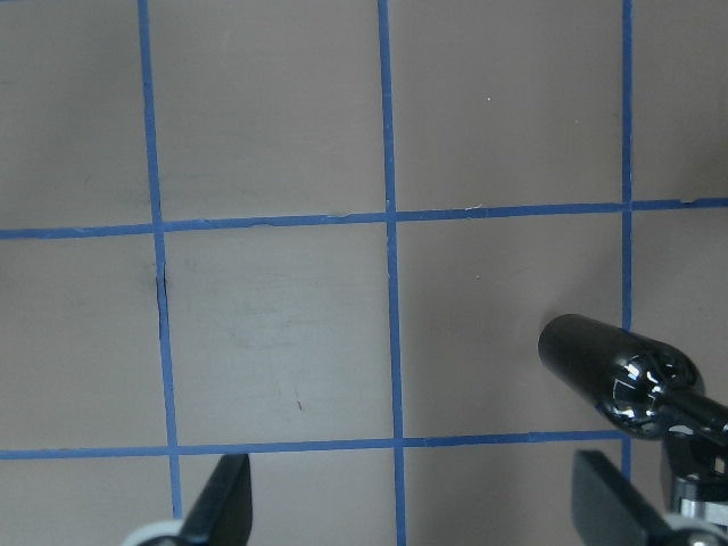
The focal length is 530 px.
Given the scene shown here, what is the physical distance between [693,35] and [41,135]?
66.7 cm

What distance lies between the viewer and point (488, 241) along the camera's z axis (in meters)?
0.54

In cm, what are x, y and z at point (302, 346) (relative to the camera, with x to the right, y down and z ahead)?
(-7.0, 7.8, 55.2)

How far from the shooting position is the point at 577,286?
0.54m

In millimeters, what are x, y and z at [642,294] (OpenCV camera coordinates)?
(282, 23, 544)

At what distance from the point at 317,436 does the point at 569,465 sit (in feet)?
0.88

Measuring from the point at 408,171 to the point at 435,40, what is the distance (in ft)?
0.43

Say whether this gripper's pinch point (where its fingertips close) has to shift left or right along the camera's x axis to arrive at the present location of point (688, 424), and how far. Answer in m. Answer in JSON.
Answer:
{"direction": "right", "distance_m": 0.182}

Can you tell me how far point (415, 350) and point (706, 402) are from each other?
277mm

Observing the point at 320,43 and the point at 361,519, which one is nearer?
the point at 320,43

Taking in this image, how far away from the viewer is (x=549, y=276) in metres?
0.54

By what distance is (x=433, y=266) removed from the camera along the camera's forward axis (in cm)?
54.4

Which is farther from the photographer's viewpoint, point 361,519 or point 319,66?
point 361,519

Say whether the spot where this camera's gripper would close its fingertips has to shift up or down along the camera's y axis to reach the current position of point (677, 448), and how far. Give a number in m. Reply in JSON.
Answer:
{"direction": "down", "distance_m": 0.041}

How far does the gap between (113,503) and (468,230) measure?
1.573 ft

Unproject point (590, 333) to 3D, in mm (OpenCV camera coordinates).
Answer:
(186, 52, 440)

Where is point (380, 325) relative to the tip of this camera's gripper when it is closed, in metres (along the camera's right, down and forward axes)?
(0.000, -0.002, 0.389)

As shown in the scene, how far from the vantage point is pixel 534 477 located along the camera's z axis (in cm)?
56.0

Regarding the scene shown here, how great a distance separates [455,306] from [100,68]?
0.44 m

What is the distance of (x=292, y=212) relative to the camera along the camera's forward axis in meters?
0.54

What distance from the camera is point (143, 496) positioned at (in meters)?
0.57

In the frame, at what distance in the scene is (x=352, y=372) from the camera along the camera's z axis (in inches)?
21.81

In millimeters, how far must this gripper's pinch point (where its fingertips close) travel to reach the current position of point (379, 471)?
430

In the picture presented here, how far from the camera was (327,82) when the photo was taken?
531mm
